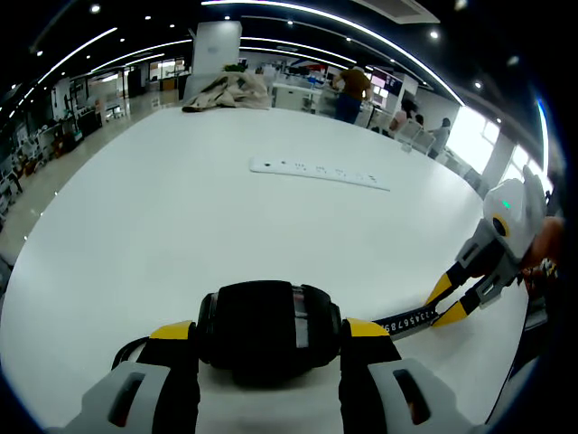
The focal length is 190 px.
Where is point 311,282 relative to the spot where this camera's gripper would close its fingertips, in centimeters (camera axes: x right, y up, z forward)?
(3.0, 0.5, 7.0)

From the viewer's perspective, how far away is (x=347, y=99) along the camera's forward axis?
2073 millimetres

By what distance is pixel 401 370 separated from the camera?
4.8cm

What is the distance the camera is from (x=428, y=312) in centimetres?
15.6

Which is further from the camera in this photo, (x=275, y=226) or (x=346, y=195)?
(x=346, y=195)

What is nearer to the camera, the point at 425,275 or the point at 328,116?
the point at 425,275

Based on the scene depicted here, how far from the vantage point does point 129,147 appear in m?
0.34

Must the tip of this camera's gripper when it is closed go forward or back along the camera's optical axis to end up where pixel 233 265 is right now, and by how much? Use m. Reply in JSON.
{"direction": "forward", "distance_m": 0.070}

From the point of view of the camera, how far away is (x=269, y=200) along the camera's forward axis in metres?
0.27

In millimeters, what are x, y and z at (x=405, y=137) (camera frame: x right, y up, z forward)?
(1969, 1394, 2217)

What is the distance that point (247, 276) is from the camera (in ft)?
0.59

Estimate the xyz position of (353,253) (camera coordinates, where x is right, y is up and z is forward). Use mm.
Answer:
(93, -30, 221)

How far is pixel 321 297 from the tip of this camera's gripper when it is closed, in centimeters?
4.2

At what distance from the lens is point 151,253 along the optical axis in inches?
6.89

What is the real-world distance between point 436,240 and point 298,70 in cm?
531.6

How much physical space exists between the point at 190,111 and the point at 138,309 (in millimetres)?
719

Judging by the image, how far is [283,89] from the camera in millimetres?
2335

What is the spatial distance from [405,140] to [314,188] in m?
3.03

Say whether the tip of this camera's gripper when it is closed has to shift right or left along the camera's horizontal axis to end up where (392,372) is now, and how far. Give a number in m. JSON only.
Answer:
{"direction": "right", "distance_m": 0.041}

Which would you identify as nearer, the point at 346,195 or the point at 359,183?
the point at 346,195

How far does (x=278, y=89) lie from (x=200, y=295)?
3041 mm

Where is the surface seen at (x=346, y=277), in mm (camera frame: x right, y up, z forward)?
(75, -52, 196)

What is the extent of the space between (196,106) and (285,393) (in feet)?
2.73

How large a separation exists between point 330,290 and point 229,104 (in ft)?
2.56

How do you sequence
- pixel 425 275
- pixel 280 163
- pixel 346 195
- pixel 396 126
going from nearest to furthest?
pixel 425 275, pixel 346 195, pixel 280 163, pixel 396 126

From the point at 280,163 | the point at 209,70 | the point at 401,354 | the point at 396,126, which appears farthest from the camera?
the point at 209,70

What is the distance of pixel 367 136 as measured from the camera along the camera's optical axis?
704 millimetres
